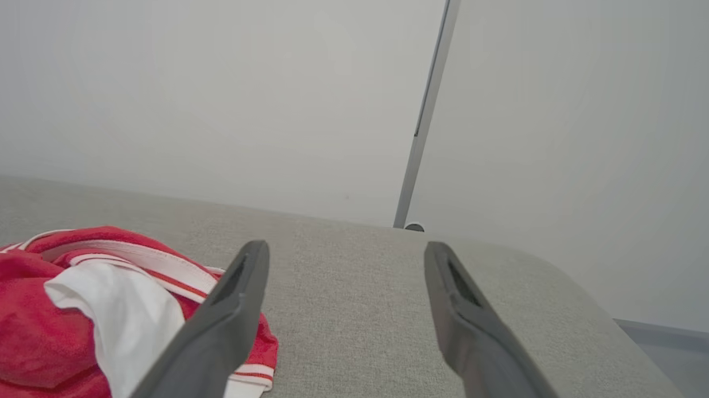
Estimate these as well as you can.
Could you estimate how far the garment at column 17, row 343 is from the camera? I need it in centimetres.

16.6

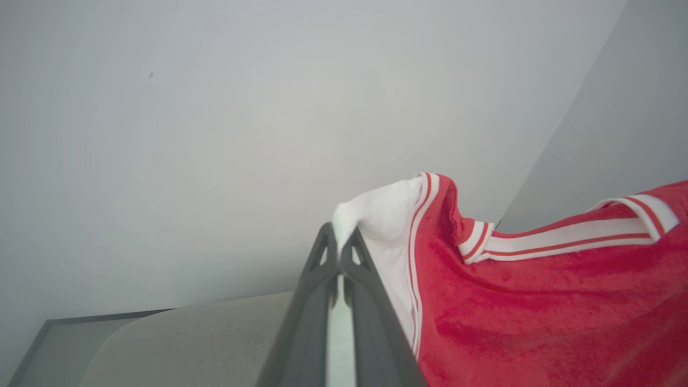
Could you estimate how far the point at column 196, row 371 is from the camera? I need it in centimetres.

36.3

